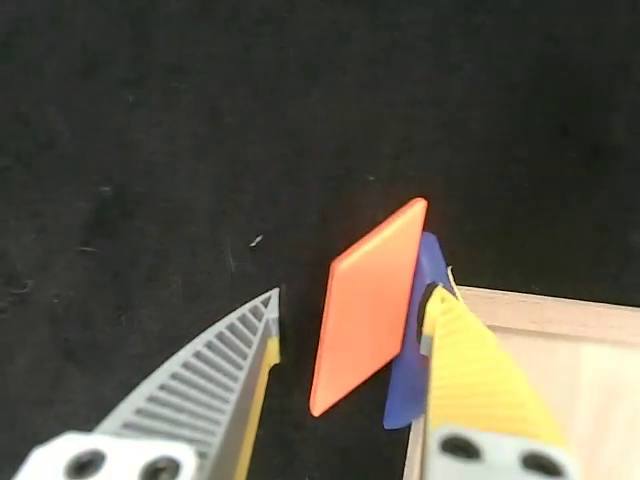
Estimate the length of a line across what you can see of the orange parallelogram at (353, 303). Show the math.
Real span ~ 2.6 cm
Edges: (325, 299), (405, 313)
Apparent span = sqrt((405 - 325)**2 + (313 - 299)**2) = 81 px
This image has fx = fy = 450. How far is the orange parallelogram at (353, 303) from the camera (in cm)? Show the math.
Depth = focal length * real span / apparent span = 450 * 2.6 / 81 = 14.4 cm
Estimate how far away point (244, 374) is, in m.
0.095
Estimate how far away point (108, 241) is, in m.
0.137
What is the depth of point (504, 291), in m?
0.152
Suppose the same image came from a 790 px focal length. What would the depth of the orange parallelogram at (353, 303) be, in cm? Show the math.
Depth = focal length * real span / apparent span = 790 * 2.6 / 81 = 25.4 cm
